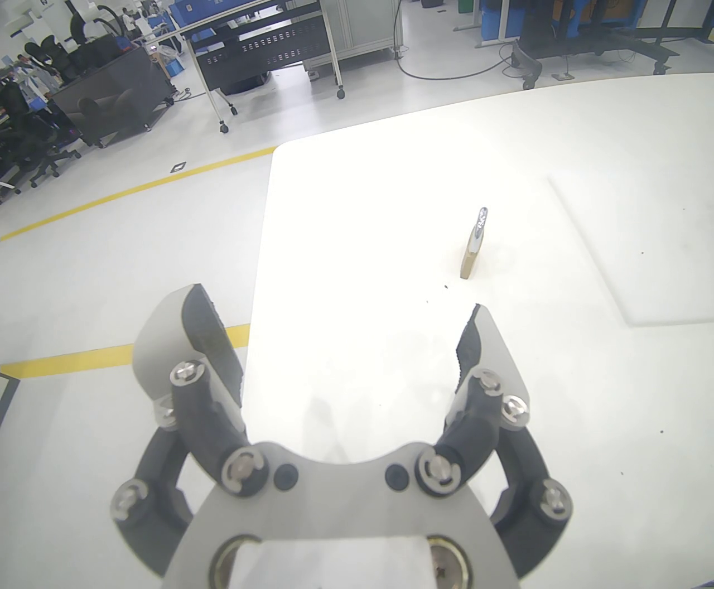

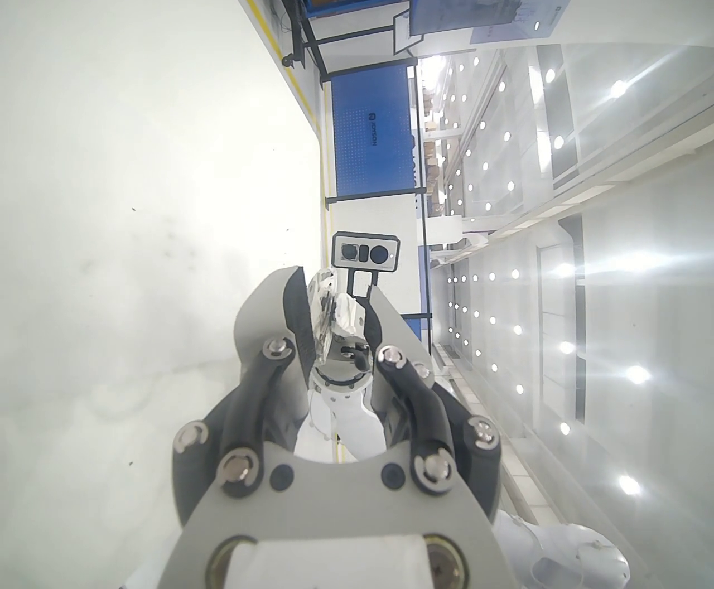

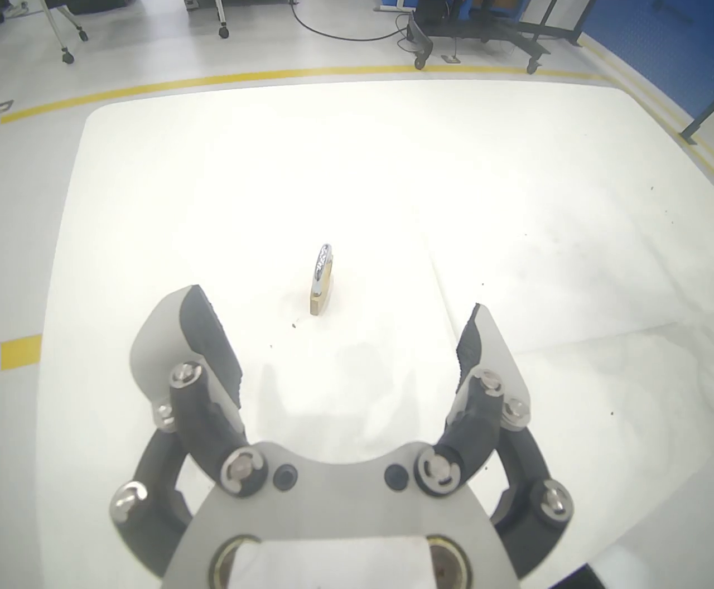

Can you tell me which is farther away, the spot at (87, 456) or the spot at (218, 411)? The spot at (87, 456).
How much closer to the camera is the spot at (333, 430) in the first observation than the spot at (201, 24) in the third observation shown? 174.7 centimeters.
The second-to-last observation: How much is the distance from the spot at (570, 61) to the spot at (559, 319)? Approx. 372.0 centimeters.
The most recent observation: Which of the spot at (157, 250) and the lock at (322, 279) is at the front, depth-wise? The lock at (322, 279).
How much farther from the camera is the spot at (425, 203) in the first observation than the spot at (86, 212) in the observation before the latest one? 17.6 centimeters.
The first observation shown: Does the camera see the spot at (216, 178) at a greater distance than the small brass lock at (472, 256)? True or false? True.
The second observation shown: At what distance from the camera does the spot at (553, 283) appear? Approx. 431.0 centimeters.
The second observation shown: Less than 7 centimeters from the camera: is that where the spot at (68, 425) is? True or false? False.
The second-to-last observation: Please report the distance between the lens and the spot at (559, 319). Approx. 421.1 centimeters.
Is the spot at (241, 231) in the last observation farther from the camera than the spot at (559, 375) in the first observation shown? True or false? True.
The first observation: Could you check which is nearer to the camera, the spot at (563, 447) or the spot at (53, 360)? The spot at (563, 447).
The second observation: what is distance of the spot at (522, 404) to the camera Approx. 496.6 centimeters.
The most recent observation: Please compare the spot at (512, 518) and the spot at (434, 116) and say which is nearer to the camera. The spot at (512, 518).
